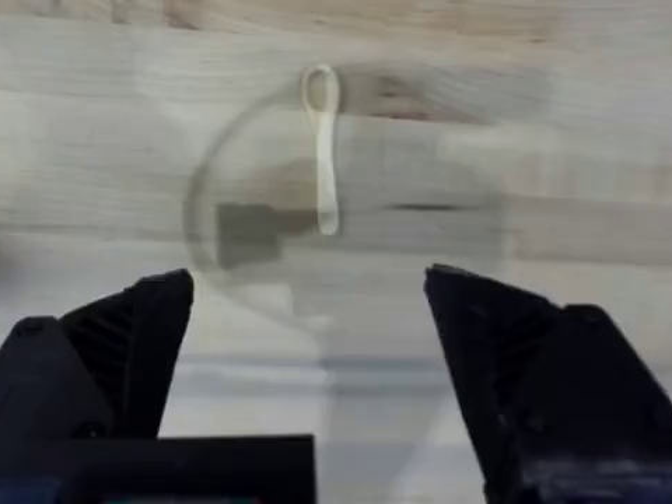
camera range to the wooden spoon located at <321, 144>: 342 mm
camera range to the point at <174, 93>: 325 mm
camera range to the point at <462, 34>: 342 mm
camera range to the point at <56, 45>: 310 mm
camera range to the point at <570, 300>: 389 mm
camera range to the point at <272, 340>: 367 mm
